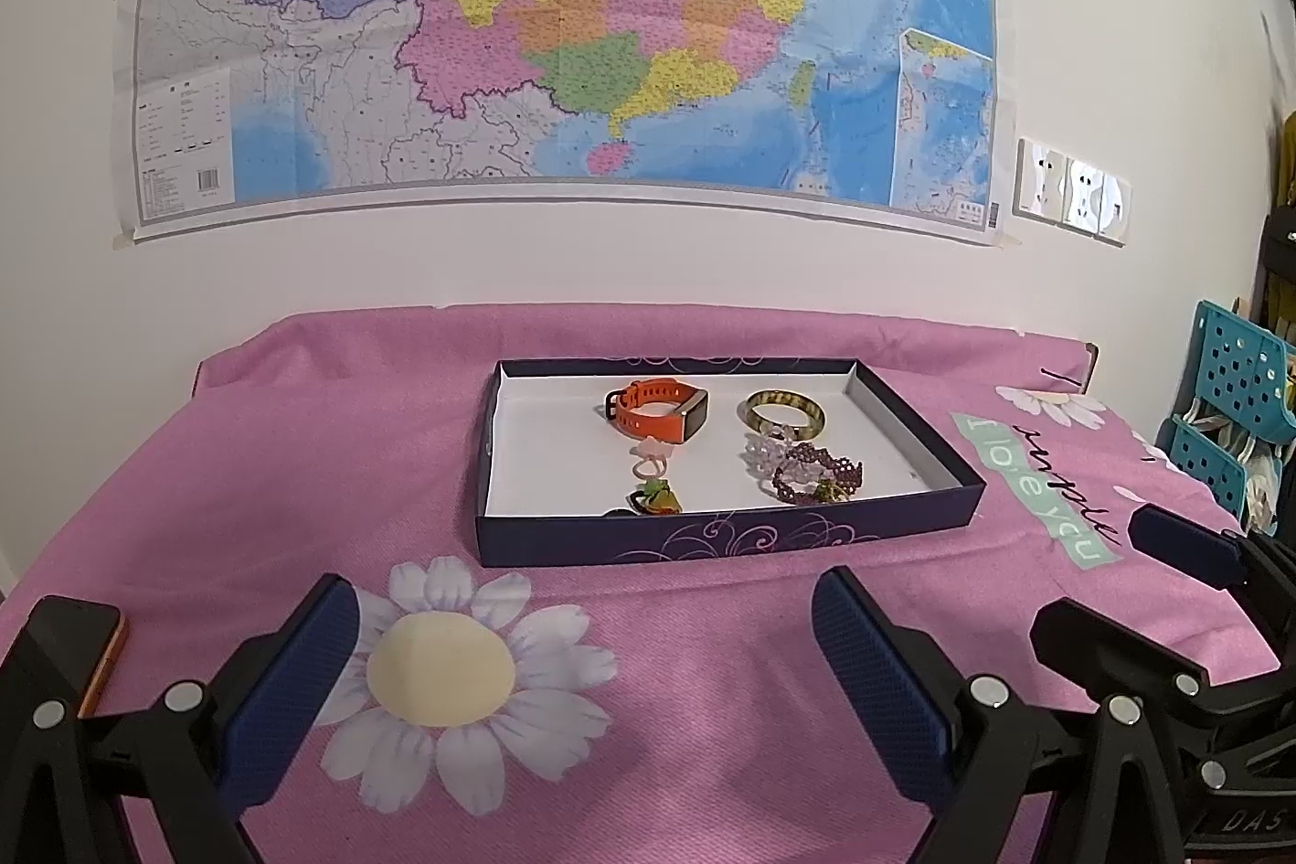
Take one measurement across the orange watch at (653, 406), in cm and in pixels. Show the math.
Physical span ≈ 7.0 cm
Opposite edges: (607, 396), (705, 419)
Span in the image = √((705 - 607)² + (419 - 396)²) = 101 px
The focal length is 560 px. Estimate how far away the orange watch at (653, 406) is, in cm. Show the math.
Distance from the camera = focal length · physical span / span in the image = 560 · 7.0 / 101 = 38.8 cm
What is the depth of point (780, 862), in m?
0.136
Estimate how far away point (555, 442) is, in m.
0.371
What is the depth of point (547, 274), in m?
0.494
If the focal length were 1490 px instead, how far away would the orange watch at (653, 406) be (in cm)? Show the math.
Distance from the camera = focal length · physical span / span in the image = 1490 · 7.0 / 101 = 103.3 cm
